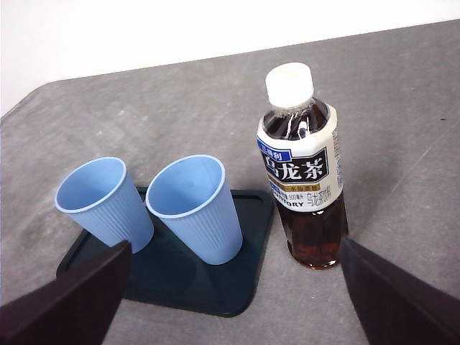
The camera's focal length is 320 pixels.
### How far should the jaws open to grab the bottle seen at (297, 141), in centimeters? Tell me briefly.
The bottle seen at (297, 141) measures 5.5 cm across.

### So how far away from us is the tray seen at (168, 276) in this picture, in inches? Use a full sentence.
The tray seen at (168, 276) has a depth from the camera of 14.7 in.

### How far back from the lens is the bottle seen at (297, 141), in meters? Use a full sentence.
Relative to the camera, the bottle seen at (297, 141) sits at a depth of 0.221 m.

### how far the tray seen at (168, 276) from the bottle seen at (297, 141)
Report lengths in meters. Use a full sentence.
The straight-line distance between the tray seen at (168, 276) and the bottle seen at (297, 141) is 0.239 m.

